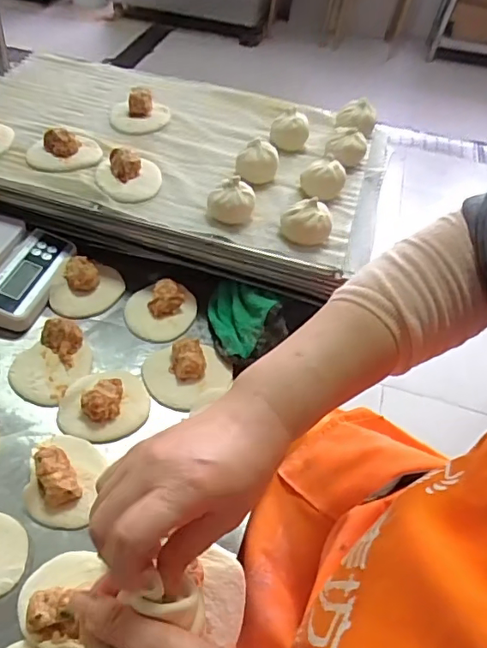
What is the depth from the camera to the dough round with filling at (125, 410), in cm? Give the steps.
Opposite edges: (58, 407), (150, 406)
Real size parallel to the image plane ≈ 9.5 cm
Size in pixels = √((150 - 58)² + (407 - 406)²) = 92 px
Focal length ≈ 510 px
Distance = focal length · real size / size in pixels = 510 · 9.5 / 92 = 52.7 cm
